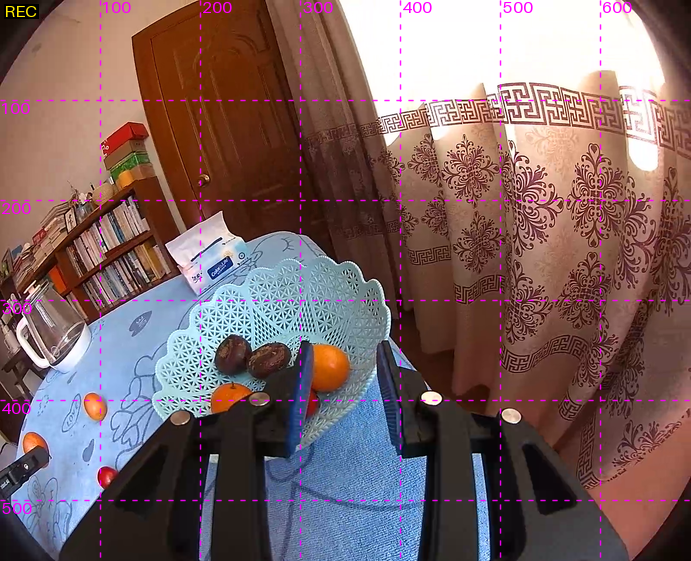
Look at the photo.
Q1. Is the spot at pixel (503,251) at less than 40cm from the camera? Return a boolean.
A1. False

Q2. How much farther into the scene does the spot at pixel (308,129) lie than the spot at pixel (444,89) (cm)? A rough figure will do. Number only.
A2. 59

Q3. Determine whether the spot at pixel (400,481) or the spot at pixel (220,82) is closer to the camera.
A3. spot at pixel (400,481)

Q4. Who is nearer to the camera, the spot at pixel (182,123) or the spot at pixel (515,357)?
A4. spot at pixel (515,357)

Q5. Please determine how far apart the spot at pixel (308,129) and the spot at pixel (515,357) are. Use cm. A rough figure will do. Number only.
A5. 105

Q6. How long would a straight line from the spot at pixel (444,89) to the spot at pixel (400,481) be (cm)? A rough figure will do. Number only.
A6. 55

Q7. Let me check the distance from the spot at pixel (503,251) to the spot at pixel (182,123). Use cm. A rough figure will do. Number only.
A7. 151

